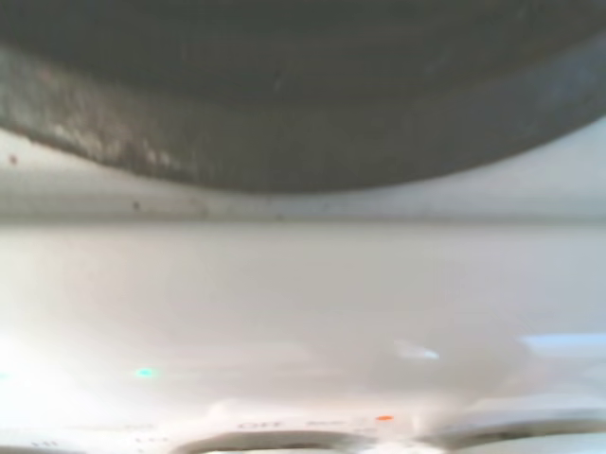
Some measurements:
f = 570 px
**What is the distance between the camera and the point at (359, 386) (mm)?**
102 mm

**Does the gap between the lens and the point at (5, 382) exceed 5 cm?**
yes

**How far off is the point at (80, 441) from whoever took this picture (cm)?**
11.9 cm

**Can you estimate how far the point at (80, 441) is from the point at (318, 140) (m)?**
0.081 m

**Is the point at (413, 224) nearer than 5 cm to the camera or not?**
no

